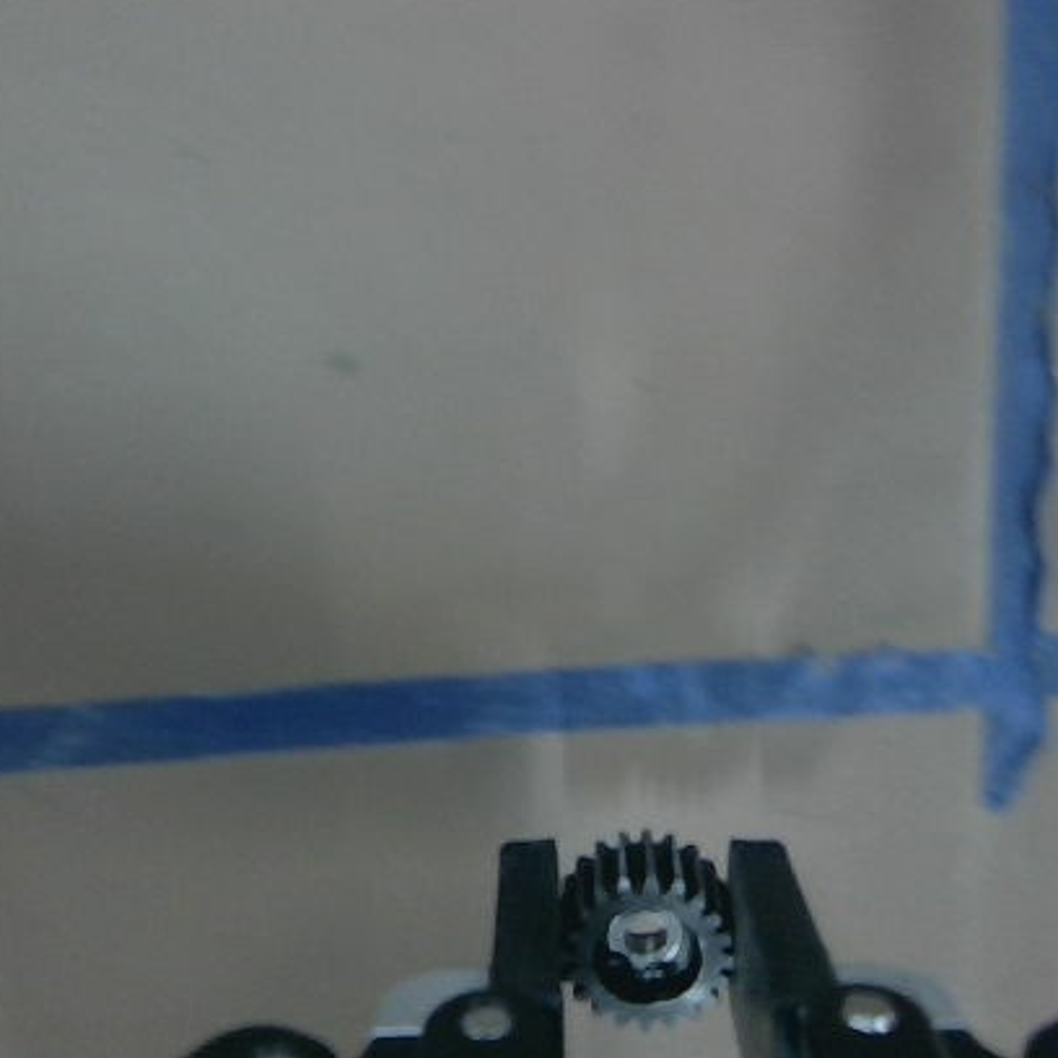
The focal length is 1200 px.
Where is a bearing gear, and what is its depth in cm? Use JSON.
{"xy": [649, 914], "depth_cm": 13.7}
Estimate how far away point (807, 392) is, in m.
0.167
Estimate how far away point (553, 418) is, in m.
0.166
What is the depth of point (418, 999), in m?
0.116
